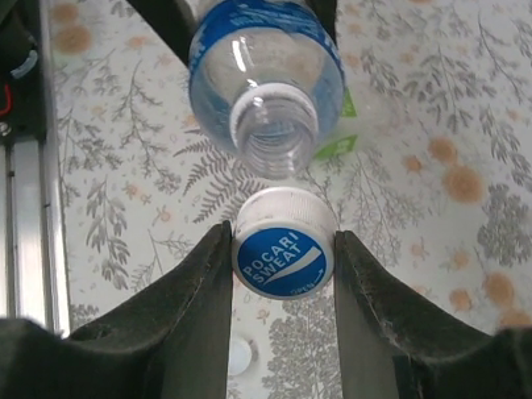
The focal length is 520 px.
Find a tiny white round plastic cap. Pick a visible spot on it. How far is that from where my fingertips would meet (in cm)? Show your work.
Where the fingertips would meet: at (286, 241), depth ≈ 14.9 cm
Tiny white round plastic cap: at (294, 210), depth ≈ 14.0 cm
Forward = object depth - fingertip depth = 14.0 - 14.9 = -0.9 cm
Right of the fingertips ≈ 0.2 cm
Down from the fingertips ≈ -1.0 cm
Total distance = √(forward² + right² + down²) = √((-0.9)² + 0.2² + (-1.0)²) = 1.4 cm
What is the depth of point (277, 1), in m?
0.211
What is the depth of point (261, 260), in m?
0.116
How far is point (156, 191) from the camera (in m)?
0.485
